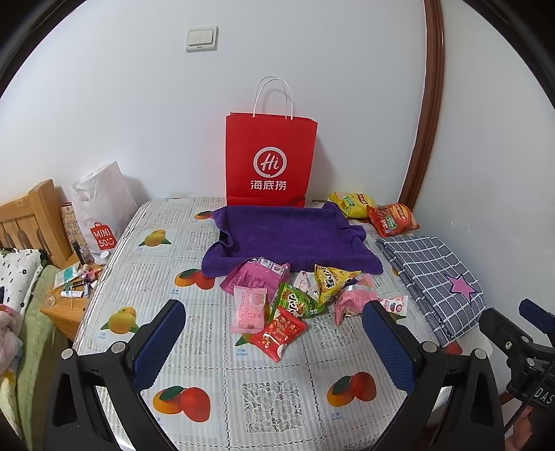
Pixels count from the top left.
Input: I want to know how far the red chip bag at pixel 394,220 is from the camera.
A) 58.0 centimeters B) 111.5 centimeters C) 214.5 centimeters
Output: A
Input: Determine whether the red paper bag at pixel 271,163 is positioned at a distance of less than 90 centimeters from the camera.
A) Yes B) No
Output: A
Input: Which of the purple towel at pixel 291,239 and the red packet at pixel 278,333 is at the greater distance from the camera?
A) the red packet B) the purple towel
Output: B
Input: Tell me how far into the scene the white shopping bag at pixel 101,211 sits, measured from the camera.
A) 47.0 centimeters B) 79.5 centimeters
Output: A
